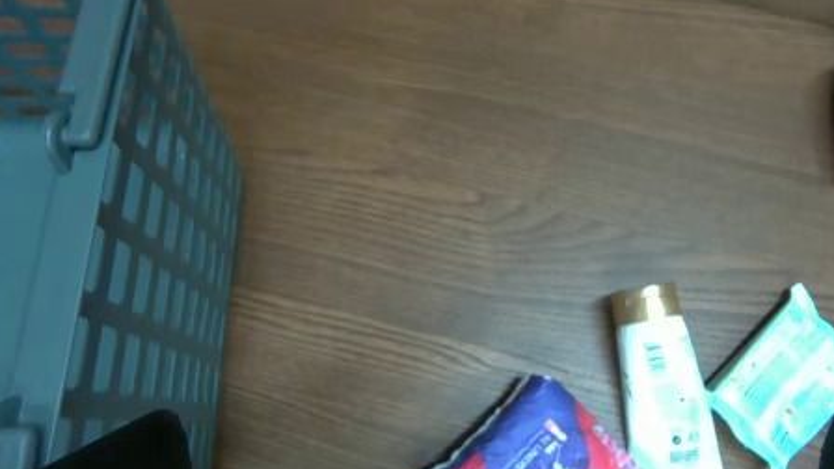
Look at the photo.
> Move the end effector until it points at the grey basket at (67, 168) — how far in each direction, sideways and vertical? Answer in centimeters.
left: 14.2 centimeters, up: 0.3 centimeters
